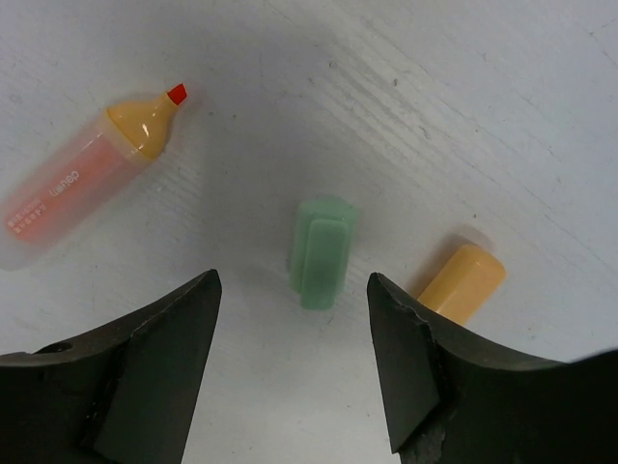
> Between the green cap @ (322, 251) and the spot at pixel (177, 445), which is nearer the lens?
the spot at pixel (177, 445)
> What distance is there between the uncapped orange highlighter @ (87, 198) and the table @ (502, 87)?
approximately 0.16 meters
> Range to the table @ (502, 87)?
approximately 0.14 meters
> For the spot at pixel (509, 231) and the uncapped orange highlighter @ (87, 198), which is farther from the camera?
the spot at pixel (509, 231)
> is the yellow cap @ (463, 282) further away than 0.08 meters from cam
yes
> Which is nearest the camera out of the spot at pixel (304, 353) and the spot at pixel (416, 21)?
the spot at pixel (416, 21)
